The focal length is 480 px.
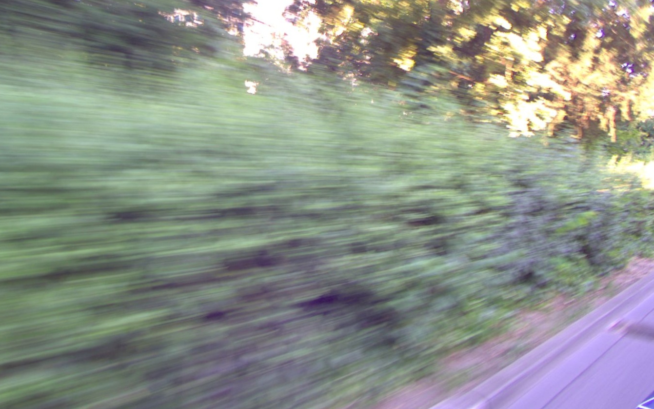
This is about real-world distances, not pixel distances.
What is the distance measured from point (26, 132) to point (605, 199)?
267 inches

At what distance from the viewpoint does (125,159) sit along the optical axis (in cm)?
196

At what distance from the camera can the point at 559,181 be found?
527 cm

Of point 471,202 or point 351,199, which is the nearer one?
point 351,199

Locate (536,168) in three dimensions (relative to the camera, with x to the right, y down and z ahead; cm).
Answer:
(212, -37, 527)

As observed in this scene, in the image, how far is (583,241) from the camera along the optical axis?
22.1 feet

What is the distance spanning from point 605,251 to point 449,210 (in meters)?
3.84

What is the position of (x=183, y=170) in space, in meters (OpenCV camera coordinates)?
(-0.69, -0.16, 2.25)

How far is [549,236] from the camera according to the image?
5.64 m

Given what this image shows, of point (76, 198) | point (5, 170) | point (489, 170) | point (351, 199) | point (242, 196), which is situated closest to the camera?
point (5, 170)

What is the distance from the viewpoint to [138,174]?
2.08 metres

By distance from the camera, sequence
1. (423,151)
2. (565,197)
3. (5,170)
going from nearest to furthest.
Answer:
1. (5,170)
2. (423,151)
3. (565,197)

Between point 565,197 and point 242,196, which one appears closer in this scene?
point 242,196

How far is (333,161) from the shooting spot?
2.97 metres

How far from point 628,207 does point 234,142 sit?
21.4ft

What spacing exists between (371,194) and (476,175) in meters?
1.62

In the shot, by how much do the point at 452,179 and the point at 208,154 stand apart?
87.5 inches

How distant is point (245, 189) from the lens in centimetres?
242

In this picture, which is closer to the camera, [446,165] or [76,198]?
[76,198]

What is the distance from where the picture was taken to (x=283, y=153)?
273 cm

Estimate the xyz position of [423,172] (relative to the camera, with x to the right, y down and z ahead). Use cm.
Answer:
(70, -24, 370)

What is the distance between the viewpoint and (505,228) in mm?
4595

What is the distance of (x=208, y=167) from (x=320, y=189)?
0.77m
